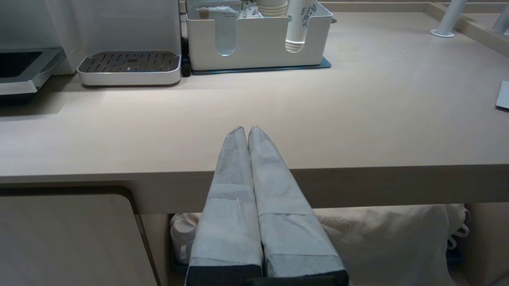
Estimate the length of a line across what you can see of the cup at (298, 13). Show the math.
Real span ≈ 4.7 cm
Endpoints: (286, 12), (311, 16)
Span in the image = √((311 − 286)² + (16 − 12)²) = 25 px
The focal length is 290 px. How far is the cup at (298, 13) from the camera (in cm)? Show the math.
Depth = focal length × real span ÷ span in the image = 290 × 4.7 ÷ 25 = 54.5 cm
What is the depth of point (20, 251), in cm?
50.2
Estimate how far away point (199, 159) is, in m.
0.406
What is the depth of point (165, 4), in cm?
54.0
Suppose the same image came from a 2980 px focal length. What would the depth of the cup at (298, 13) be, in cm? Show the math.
Depth = focal length × real span ÷ span in the image = 2980 × 4.7 ÷ 25 = 560.2 cm
